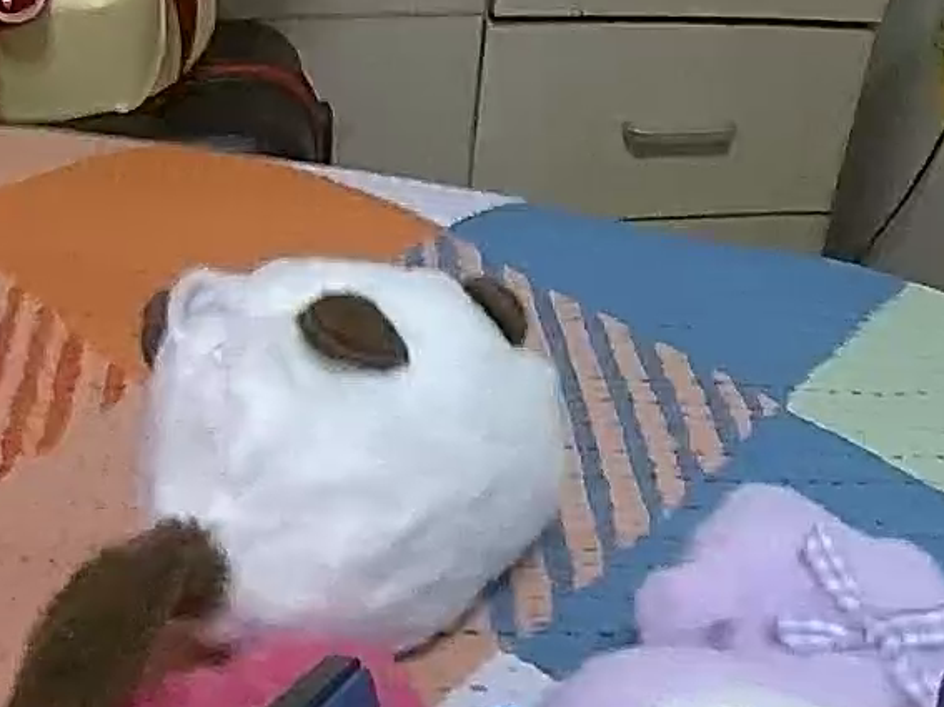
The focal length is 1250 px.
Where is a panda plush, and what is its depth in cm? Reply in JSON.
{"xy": [362, 435], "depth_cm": 19.0}
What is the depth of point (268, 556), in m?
0.184
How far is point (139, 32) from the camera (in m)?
0.619
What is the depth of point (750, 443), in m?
0.311
